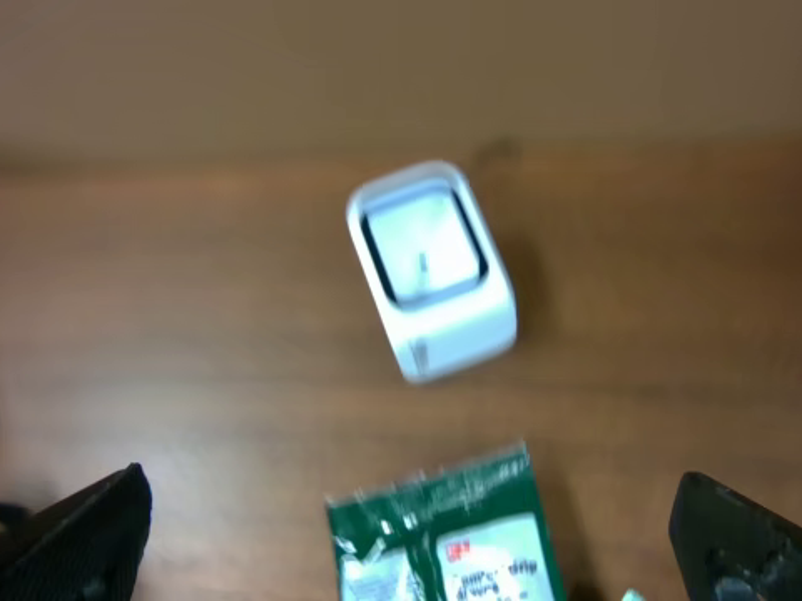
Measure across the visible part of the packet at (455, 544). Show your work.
True span ≈ 13.3 cm
Edge pixels: (338, 576), (543, 522)
Span in the image = √((543 - 338)² + (576 - 522)²) = 212 px
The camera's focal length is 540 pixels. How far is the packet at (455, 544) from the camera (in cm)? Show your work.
Depth = focal length · true span / span in the image = 540 · 13.3 / 212 = 33.9 cm
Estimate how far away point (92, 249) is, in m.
0.526
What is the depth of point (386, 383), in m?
0.411
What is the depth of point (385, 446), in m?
0.386
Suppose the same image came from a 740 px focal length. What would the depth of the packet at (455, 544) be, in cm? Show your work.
Depth = focal length · true span / span in the image = 740 · 13.3 / 212 = 46.4 cm
